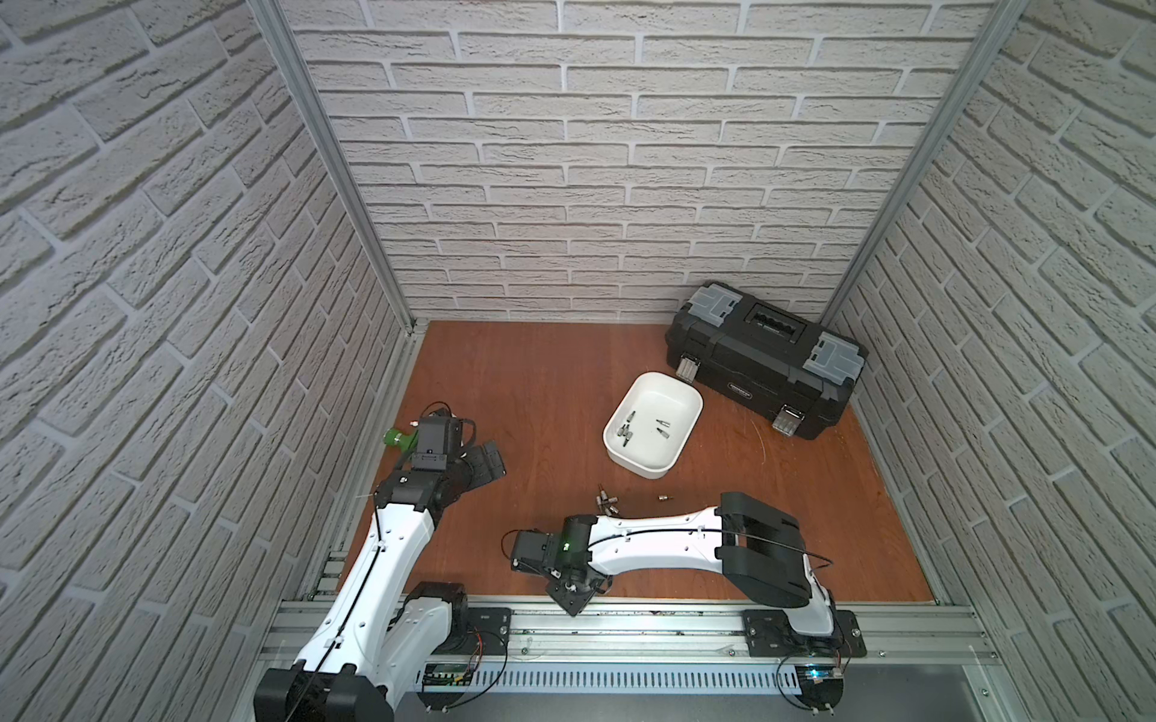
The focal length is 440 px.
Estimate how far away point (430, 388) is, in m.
1.087
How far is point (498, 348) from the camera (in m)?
1.174
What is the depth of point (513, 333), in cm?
121.3
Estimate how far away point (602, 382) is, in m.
1.097
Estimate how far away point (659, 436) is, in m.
0.998
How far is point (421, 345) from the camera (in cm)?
117.6
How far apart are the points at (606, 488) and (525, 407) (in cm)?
27.8
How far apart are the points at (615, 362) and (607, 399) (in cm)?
11.7
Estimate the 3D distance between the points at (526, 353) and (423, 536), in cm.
66.6
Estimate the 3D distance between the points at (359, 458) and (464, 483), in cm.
48.1
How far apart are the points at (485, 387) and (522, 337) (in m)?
0.182
